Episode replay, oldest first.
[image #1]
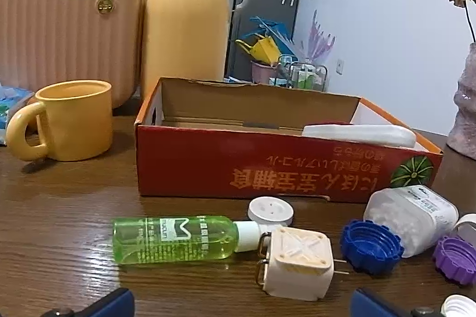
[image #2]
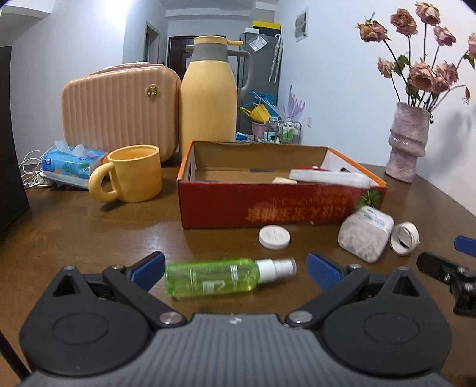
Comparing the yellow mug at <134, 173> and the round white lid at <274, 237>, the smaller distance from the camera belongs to the round white lid.
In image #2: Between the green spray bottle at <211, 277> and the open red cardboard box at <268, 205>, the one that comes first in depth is the green spray bottle.
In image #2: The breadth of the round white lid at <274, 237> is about 1.6 inches.
